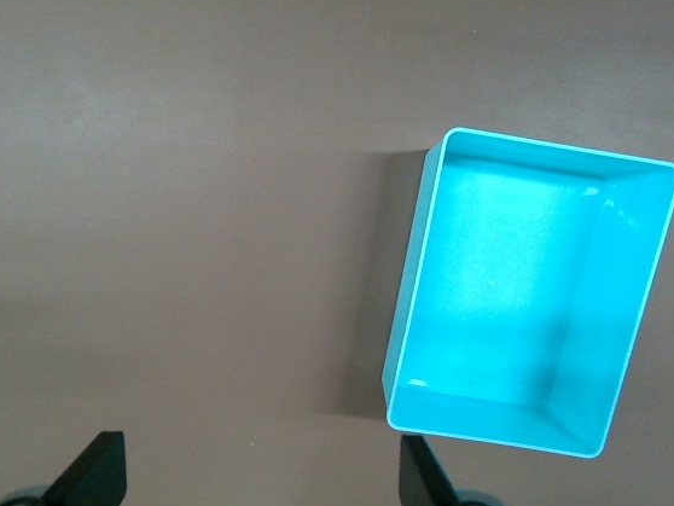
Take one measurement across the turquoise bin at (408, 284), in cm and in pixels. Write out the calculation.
Physical size ≈ 31.7 cm
Edges: (499, 444), (558, 144)
Apparent size = sqrt((558 - 499)^2 + (444 - 144)^2) = 306 px
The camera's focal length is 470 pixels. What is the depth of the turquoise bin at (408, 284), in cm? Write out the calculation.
Depth = focal length * physical size / apparent size = 470 * 31.7 / 306 = 48.7 cm
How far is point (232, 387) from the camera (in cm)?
60.5
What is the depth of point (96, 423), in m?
0.62
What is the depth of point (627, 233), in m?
0.50
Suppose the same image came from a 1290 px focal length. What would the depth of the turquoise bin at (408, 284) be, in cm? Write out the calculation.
Depth = focal length * physical size / apparent size = 1290 * 31.7 / 306 = 133.6 cm
